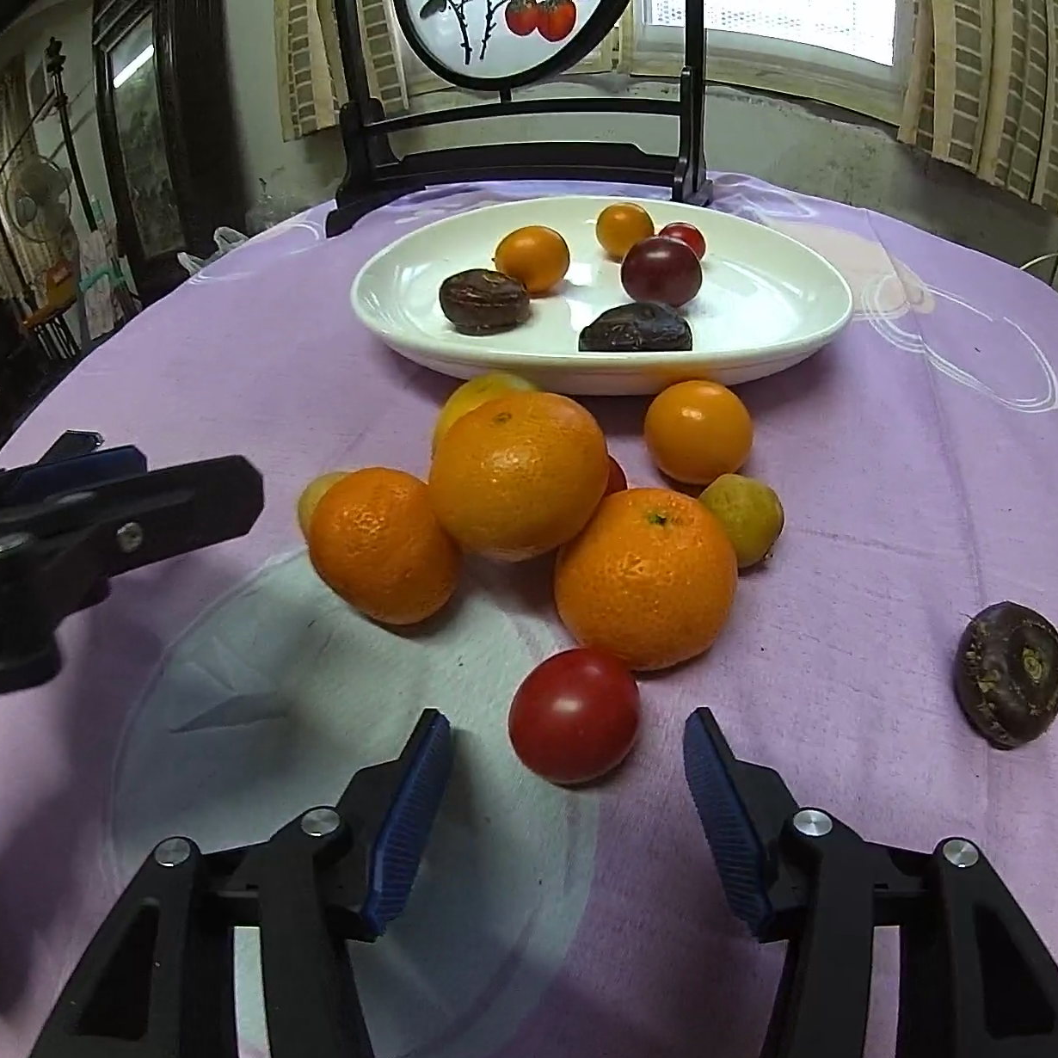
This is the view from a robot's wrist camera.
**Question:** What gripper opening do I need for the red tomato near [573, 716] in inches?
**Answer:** 1

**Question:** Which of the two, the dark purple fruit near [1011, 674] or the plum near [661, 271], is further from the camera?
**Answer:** plum

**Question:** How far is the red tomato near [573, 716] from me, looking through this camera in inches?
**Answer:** 4

